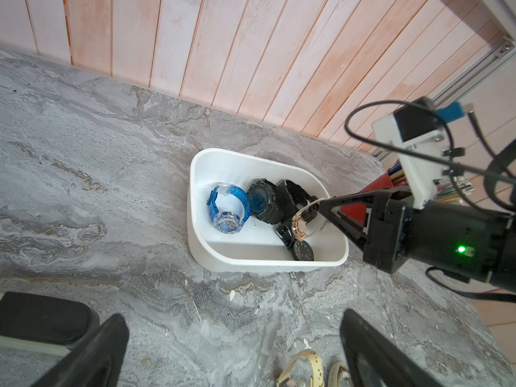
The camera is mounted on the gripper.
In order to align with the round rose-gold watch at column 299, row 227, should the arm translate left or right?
Right.
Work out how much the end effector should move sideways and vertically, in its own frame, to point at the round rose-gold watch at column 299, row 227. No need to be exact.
Right by 10 cm, down by 10 cm.
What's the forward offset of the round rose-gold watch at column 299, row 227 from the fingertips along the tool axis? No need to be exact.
Roughly 21 cm.
